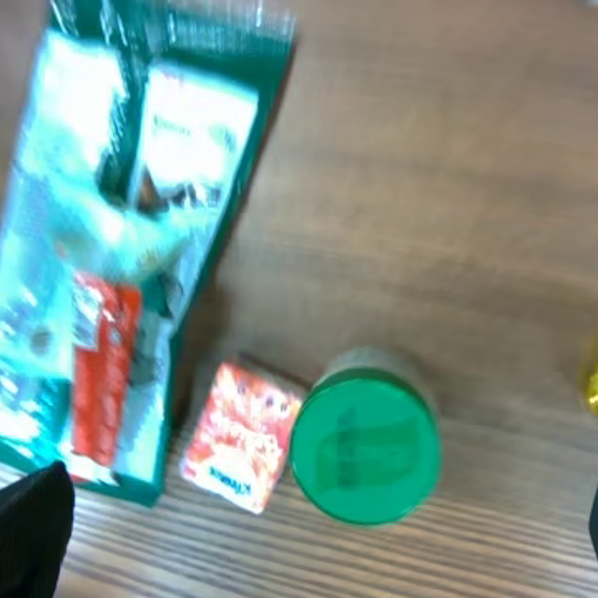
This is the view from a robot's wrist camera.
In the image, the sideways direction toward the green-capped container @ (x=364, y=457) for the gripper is right.
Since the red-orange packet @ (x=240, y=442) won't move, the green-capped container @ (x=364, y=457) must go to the left in the image to meet it.
